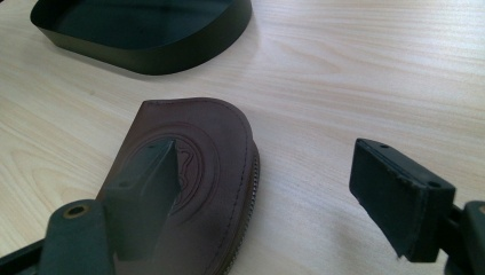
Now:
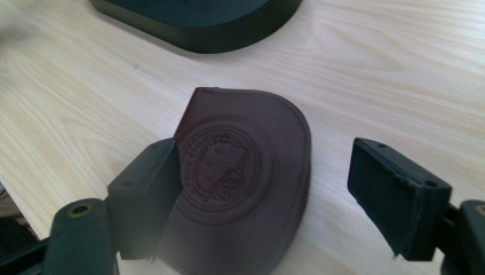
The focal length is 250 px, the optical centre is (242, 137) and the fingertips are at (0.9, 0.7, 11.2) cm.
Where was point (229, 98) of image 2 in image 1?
[173, 107]
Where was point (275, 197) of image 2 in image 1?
[217, 197]
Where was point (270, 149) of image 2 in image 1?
[213, 151]
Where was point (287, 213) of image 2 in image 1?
[231, 211]
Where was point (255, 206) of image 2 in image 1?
[198, 208]
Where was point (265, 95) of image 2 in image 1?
[208, 101]
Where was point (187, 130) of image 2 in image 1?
[132, 142]
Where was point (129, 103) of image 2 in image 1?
[83, 128]
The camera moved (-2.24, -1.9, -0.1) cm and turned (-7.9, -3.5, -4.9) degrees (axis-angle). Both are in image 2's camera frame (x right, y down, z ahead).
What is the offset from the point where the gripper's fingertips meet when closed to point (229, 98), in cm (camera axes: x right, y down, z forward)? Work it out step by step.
In image 1: (173, 107)
Lens distortion: small
With the camera's turn undone = (173, 107) rotated by (7.9, 3.5, 4.9) degrees = (192, 67)
Parallax in x = 192 - 229 = -37 px
Pixels from centre = 192 - 242 = -50 px
Depth = (focal length * move right - pixels from centre * move ahead) / parallax = (250 * (-2.24) - (-50) * (-0.1)) / (-37) = (-560 - 5) / (-37) = -565 / (-37) = 15.3 cm
Right of the camera = (x - centre x) * depth / focal length = (229 - 242) * 15.3 / 250 = -0.8 cm
Down from the camera = (y - centre y) * depth / focal length = (98 - 137) * 15.3 / 250 = -2.4 cm
From the fingertips = (right, down, depth) - fingertips = (-0.8, -2.4, 15.3) - (0.9, 0.7, 11.2) = (-1.7, -3.1, 4.1) cm
Between the fingers? no
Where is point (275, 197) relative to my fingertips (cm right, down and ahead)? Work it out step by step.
In image 1: (217, 197)
Lens distortion: small
With the camera's turn undone = (217, 197) rotated by (7.9, 3.5, 4.9) degrees = (229, 160)
Parallax in x = 229 - 275 = -46 px
Pixels from centre = 229 - 242 = -13 px
Depth = (focal length * move right - pixels from centre * move ahead) / parallax = (250 * (-2.24) - (-13) * (-0.1)) / (-46) = (-560 - 1.3) / (-46) = -561.3 / (-46) = 12.2 cm
Right of the camera = (x - centre x) * depth / focal length = (275 - 242) * 12.2 / 250 = 1.6 cm
Down from the camera = (y - centre y) * depth / focal length = (197 - 137) * 12.2 / 250 = 2.9 cm
From the fingertips = (right, down, depth) - fingertips = (1.6, 2.9, 12.2) - (0.9, 0.7, 11.2) = (0.7, 2.2, 1.0) cm
Between the fingers? no
